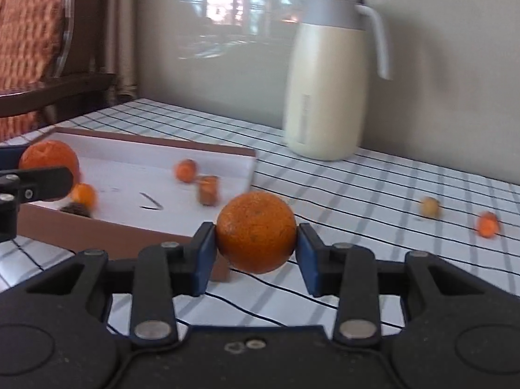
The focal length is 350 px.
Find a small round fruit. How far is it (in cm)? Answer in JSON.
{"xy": [255, 228], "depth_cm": 12.9}
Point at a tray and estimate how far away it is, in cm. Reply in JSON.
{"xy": [144, 207], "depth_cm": 39.4}
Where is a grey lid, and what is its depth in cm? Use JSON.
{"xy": [325, 7], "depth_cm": 49.0}
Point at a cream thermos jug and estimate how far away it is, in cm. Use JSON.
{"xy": [328, 74], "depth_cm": 51.1}
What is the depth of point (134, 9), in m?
0.827
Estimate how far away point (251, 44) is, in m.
0.715
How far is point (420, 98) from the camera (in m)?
0.578
